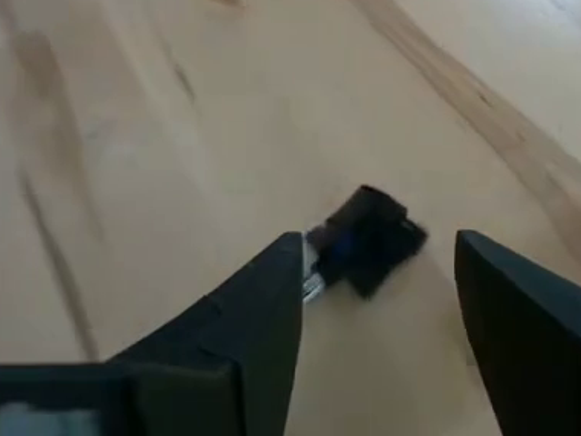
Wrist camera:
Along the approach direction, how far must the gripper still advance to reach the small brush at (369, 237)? about 0.019 m
